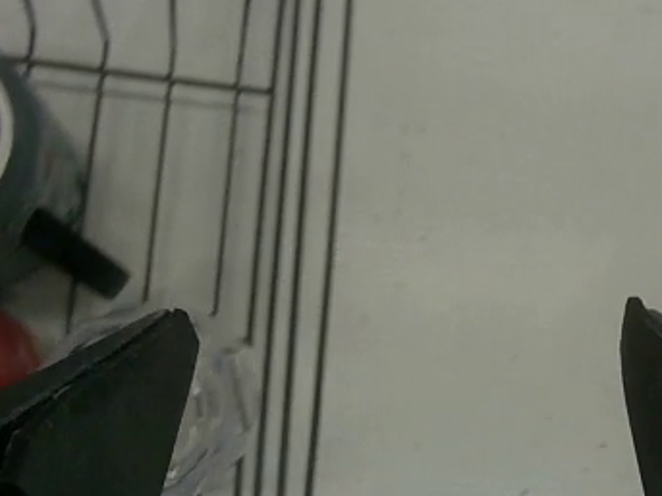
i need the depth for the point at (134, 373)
Approximately 5.0 inches.

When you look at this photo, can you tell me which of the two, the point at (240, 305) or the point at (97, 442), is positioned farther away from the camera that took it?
The point at (240, 305) sits farther back.

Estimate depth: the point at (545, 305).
Roughly 15.3 inches from the viewpoint.

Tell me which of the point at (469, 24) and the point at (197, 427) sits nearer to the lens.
The point at (197, 427) is the nearer one.

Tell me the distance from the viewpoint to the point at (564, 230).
15.6 inches.

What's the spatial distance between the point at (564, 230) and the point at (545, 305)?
Estimated: 1.7 inches.

